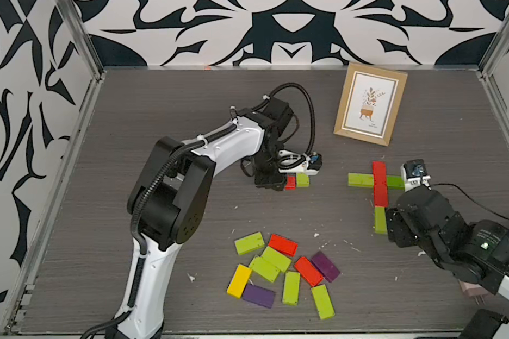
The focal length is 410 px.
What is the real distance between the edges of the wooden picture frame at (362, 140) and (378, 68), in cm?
18.8
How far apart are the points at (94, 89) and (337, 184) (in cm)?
78.2
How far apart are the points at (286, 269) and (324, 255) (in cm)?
8.9
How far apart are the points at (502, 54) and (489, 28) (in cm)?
9.5
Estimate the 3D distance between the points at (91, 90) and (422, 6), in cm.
99.0
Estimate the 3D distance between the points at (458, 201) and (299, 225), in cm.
35.9
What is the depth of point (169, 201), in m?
0.57
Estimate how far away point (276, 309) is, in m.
0.82
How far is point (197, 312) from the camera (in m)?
0.82
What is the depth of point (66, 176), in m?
1.04
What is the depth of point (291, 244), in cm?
89.2
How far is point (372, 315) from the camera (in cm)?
81.1
